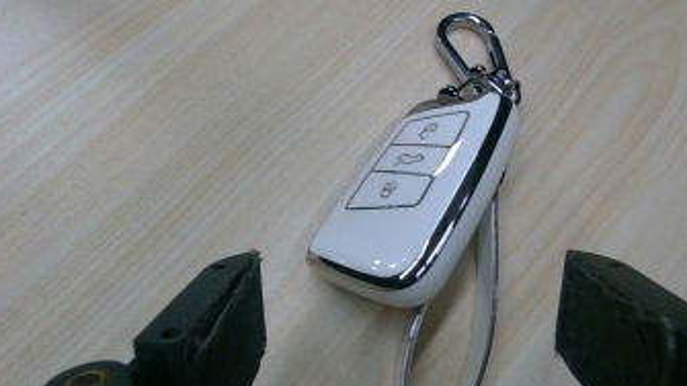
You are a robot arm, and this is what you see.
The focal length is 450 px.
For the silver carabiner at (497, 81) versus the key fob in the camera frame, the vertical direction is up.
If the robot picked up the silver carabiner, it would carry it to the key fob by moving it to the left in the frame.
